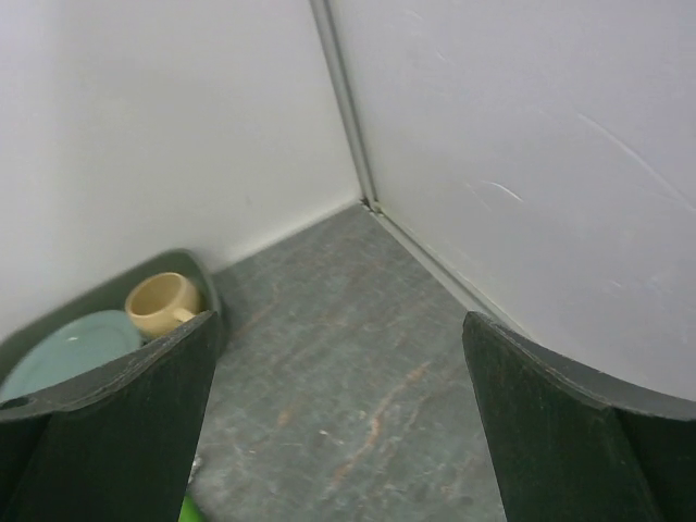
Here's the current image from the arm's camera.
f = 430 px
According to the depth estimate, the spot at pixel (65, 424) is 6.9cm from the camera.
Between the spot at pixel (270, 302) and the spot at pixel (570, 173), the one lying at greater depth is the spot at pixel (270, 302).
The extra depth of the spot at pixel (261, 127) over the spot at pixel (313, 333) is 9.7cm.
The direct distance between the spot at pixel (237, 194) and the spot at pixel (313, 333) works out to 29.4cm.
